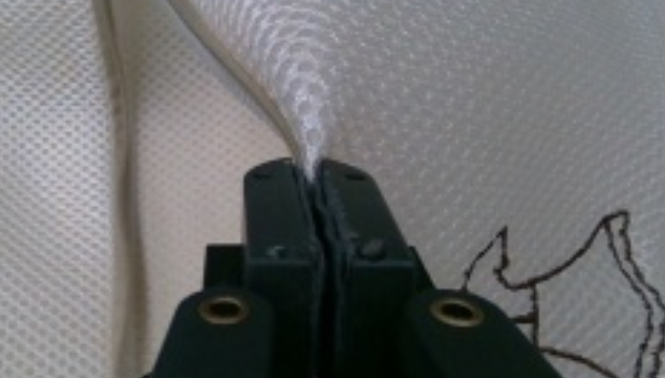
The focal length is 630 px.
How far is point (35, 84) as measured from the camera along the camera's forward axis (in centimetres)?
17.7

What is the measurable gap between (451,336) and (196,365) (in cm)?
2.7

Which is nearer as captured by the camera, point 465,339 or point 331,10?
point 465,339

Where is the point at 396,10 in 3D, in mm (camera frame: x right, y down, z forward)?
(15, -42, 147)

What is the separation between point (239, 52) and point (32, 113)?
0.08m

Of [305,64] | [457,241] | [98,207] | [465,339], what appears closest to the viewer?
[465,339]

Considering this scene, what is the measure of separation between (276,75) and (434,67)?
0.04m

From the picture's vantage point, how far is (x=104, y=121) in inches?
7.05

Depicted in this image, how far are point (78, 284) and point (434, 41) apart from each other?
0.11m

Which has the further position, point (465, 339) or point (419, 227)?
point (419, 227)

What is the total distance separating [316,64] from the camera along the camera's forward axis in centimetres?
12.5

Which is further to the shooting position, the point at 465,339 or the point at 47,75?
the point at 47,75

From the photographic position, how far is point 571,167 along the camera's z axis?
0.565 ft

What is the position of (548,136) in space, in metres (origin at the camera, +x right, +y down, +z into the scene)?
(0.055, -0.014, 0.169)

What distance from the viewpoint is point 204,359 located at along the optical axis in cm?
6.2

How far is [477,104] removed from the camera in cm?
15.3

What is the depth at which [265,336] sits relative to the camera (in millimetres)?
66

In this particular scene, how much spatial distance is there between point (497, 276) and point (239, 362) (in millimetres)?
106

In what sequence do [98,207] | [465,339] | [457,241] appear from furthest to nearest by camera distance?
1. [98,207]
2. [457,241]
3. [465,339]

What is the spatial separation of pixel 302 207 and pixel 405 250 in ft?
0.06

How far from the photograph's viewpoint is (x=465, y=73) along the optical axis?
0.15 metres

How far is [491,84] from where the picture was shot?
158 mm

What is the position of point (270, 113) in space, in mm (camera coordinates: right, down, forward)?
(-13, -16, 133)
